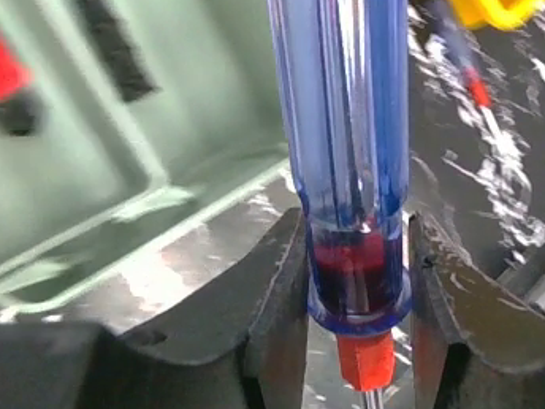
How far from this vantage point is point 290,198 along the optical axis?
47.2cm

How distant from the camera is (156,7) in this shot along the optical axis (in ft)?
1.460

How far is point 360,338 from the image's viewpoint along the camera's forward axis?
12.9 centimetres

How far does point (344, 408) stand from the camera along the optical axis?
0.479 metres

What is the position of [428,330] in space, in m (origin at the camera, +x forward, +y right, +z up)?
(0.095, 0.024, -0.019)

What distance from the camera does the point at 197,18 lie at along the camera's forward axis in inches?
17.87

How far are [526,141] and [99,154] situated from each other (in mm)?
417

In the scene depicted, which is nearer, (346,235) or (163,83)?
(346,235)

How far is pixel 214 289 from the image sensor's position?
3.84 inches

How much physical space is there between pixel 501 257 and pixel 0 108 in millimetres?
423

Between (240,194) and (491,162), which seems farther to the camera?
(491,162)

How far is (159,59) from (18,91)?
17.0 centimetres

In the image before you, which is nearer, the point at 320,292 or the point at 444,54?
the point at 320,292

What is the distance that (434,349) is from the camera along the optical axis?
85mm

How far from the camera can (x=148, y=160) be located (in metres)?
0.270

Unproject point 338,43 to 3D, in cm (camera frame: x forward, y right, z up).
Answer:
(9.1, 1.0, 2.4)

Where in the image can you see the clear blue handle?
(333, 43)

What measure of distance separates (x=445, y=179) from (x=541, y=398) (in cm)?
49.9
